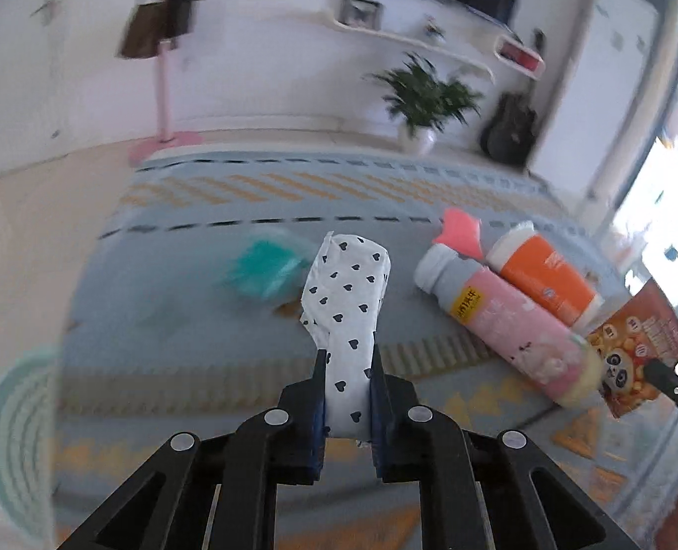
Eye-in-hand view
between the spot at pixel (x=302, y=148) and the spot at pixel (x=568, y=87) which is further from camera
spot at pixel (x=568, y=87)
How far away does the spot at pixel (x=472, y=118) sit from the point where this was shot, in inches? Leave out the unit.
64
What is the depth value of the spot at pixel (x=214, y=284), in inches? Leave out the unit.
8
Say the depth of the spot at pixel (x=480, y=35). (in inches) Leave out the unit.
48
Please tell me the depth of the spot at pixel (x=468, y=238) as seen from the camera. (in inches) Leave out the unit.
11
